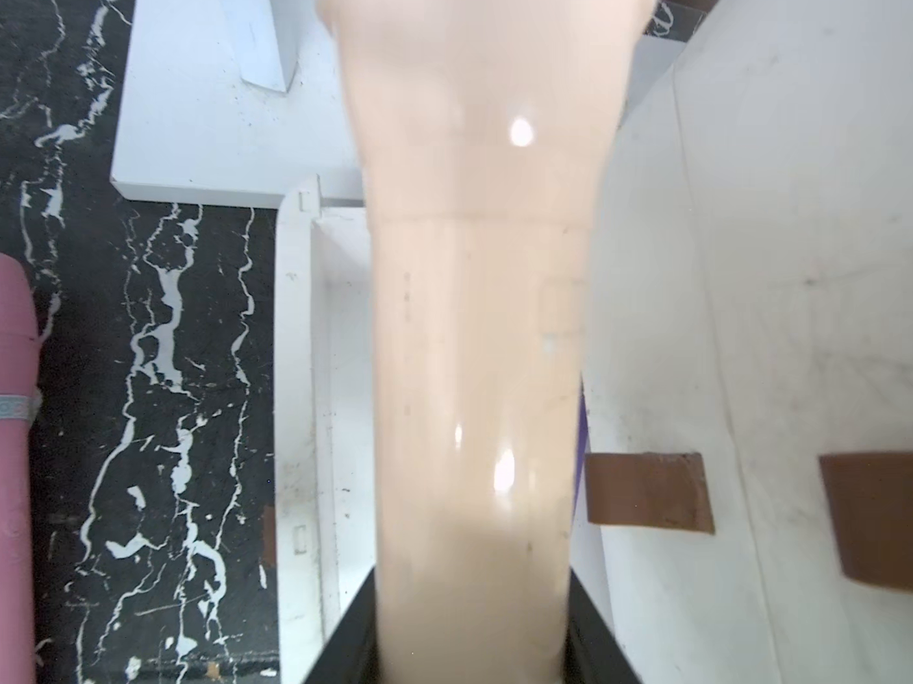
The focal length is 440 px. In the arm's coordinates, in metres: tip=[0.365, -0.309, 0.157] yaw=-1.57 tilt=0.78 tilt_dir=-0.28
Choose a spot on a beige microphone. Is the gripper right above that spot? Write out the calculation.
Beige microphone: at (473, 363)
Where the gripper would land: (473, 586)
Gap right in the image ≈ -0.012 m
Gap up in the image ≈ 0.037 m
Image right, in the arm's axes = (cos(yaw), sin(yaw)) = (cos(-1.57), sin(-1.57)) = (0.001, -1.000)
Image up, in the arm's axes = (-sin(yaw), cos(yaw)) = (1.000, 0.001)
Move = gap right * image right + gap up * image up = -0.012 * (0.001, -1.000) + 0.037 * (1.000, 0.001) = (0.037, 0.012) m
Target = tip + move = (0.365, -0.309) + (0.037, 0.012) = (0.402, -0.297) m
Length of the move = sqrt(0.037^2 + 0.012^2) = 0.039 m
Lined up (within 0.02 m)? 0.039 >= 0.02, so no
